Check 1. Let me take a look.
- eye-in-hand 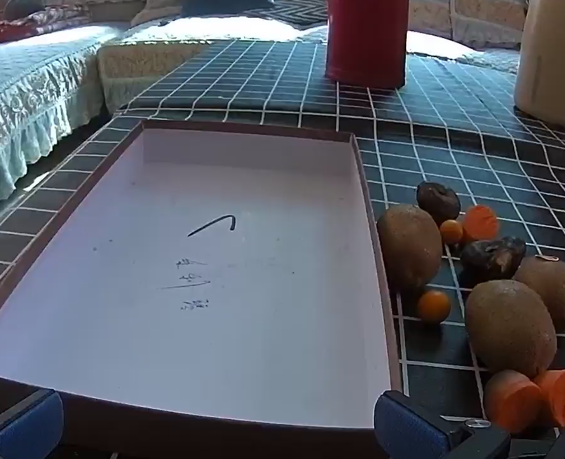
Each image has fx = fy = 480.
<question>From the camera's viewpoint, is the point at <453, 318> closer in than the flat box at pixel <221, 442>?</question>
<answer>No</answer>
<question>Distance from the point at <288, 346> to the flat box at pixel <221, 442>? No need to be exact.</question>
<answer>9 centimetres</answer>
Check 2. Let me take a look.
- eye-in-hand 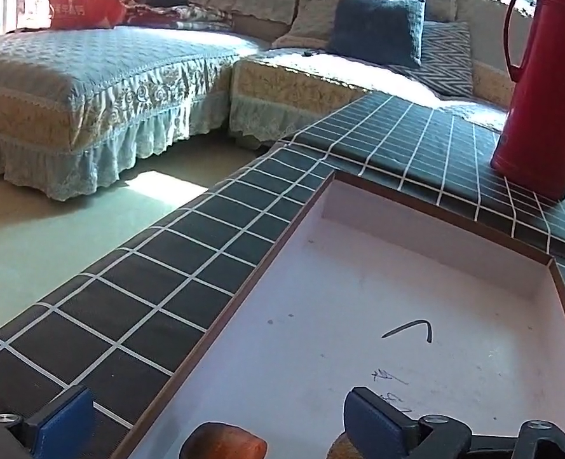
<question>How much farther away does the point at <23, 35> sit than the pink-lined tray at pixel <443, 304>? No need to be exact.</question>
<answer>113 centimetres</answer>
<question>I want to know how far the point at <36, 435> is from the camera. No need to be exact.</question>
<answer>9 centimetres</answer>
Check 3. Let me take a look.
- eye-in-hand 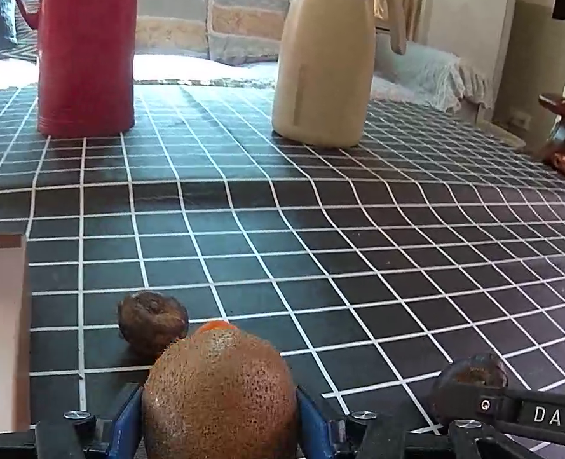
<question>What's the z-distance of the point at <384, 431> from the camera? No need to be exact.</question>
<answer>9 centimetres</answer>
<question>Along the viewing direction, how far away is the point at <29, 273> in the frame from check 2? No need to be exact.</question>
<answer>98 centimetres</answer>
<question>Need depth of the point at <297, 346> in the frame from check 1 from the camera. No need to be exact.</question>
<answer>27 centimetres</answer>
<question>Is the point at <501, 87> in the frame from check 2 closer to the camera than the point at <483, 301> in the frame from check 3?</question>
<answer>No</answer>
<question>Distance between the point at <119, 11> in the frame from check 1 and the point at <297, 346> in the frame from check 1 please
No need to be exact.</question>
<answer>234 centimetres</answer>
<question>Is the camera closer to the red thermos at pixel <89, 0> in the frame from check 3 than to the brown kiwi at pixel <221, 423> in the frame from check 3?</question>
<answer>No</answer>
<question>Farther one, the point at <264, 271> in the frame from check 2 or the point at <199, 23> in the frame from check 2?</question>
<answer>The point at <199, 23> in the frame from check 2</answer>
